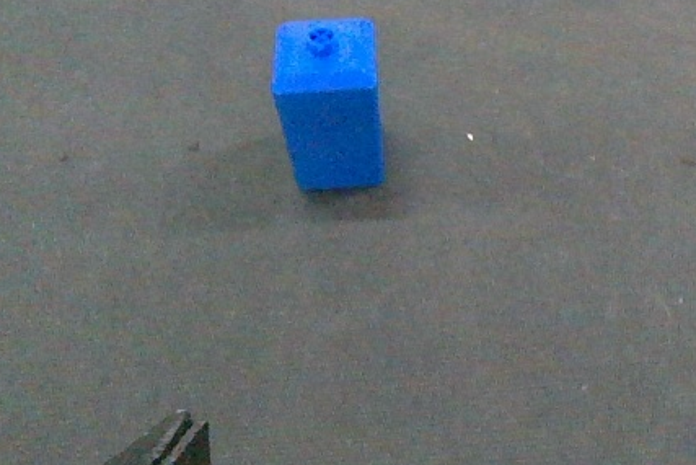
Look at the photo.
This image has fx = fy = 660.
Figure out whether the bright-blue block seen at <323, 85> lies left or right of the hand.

Left

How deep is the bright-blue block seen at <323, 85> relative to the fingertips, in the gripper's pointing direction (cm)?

21.9 centimetres

